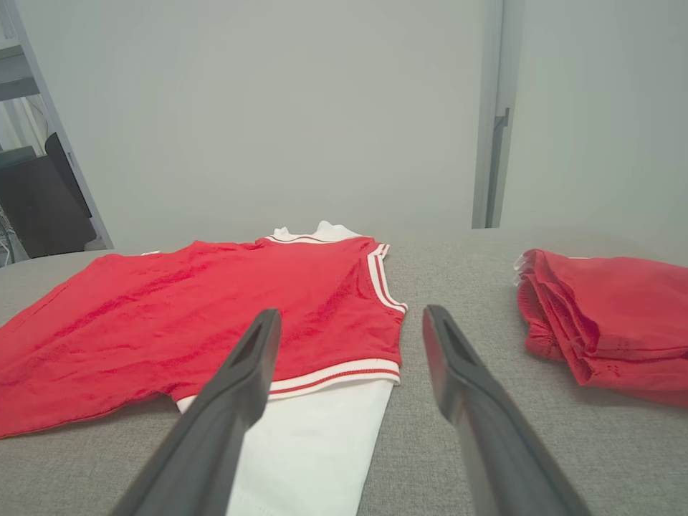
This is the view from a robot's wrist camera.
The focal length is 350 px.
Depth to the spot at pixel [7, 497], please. approximately 0.223 m
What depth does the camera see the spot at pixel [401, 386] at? approximately 0.254 m
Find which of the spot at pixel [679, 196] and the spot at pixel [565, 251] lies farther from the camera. the spot at pixel [679, 196]
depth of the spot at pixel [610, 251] approximately 0.388 m
